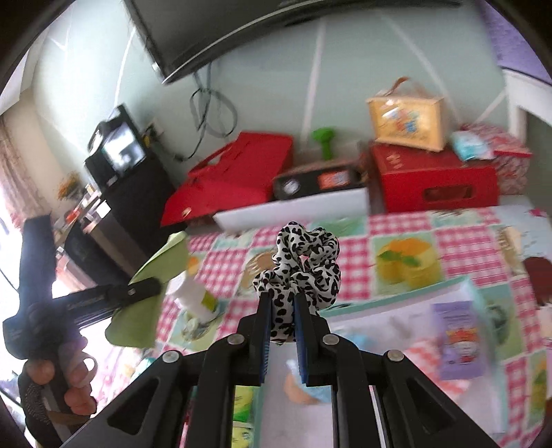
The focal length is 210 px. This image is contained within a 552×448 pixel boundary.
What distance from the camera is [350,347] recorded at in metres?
0.070

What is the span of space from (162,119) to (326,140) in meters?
0.693

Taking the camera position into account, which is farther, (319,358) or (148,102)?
(148,102)

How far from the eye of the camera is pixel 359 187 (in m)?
0.420

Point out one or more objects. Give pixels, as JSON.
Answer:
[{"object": "spotted scrunchie", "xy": [301, 261]}]

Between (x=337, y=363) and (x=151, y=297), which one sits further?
(x=151, y=297)

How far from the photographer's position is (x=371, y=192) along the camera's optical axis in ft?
1.644

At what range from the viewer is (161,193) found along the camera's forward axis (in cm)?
76.4

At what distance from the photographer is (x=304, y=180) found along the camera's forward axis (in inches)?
17.44

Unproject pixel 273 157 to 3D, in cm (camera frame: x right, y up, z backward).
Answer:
(-1.7, 23.5, -55.1)

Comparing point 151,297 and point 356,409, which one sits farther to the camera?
point 151,297

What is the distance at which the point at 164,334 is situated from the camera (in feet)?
1.202

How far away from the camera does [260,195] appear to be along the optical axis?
1.618 feet

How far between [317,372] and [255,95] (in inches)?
29.47

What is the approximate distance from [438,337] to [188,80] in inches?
37.48

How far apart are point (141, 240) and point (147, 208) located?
0.424 ft

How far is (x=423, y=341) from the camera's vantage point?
166 millimetres

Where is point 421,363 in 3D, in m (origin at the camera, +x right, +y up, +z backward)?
(0.142, -0.120, -0.151)
